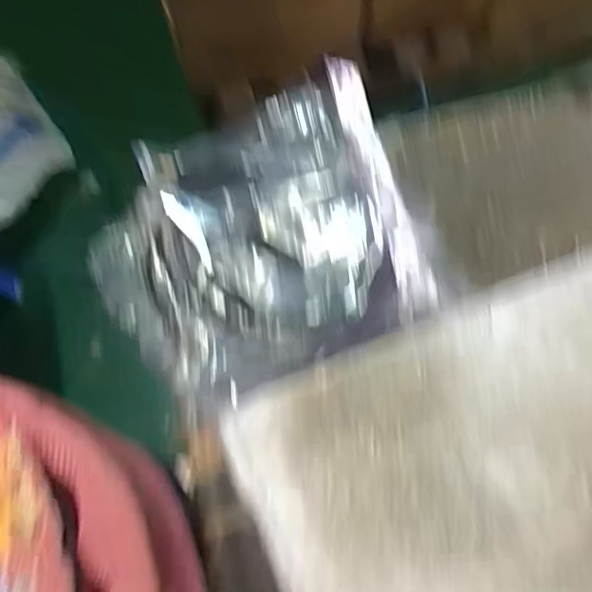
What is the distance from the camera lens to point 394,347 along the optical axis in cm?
50.3

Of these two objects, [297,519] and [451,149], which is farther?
[451,149]

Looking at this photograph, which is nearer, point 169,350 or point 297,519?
point 297,519

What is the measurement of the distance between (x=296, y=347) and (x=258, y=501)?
14.3 centimetres

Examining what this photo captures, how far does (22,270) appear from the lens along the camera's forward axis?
1.419m

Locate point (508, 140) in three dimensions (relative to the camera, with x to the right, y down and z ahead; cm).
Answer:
(28.7, -21.0, 75.4)

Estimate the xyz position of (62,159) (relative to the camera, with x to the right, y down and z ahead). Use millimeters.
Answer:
(-672, -391, 1604)

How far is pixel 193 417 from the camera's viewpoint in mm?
558

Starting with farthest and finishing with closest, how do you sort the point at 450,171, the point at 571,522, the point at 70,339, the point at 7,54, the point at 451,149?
the point at 7,54 > the point at 70,339 > the point at 450,171 > the point at 451,149 > the point at 571,522

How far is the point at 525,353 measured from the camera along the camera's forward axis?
1.592 feet

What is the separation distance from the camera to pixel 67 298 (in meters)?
1.422

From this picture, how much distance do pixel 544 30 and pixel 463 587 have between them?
5.270 ft

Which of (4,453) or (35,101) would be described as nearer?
(4,453)

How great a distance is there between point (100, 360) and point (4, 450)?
1206 millimetres

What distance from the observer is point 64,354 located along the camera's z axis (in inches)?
55.66

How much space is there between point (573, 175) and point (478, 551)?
628mm

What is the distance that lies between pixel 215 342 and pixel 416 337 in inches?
7.33

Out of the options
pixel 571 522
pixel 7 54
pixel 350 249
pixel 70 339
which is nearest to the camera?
pixel 571 522

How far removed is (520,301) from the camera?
0.492 metres

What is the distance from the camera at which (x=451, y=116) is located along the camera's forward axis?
2.297ft

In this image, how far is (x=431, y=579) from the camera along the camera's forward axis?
42.5 centimetres

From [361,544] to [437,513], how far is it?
6.6cm

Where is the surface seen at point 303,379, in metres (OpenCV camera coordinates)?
(0.006, 0.075, 0.501)
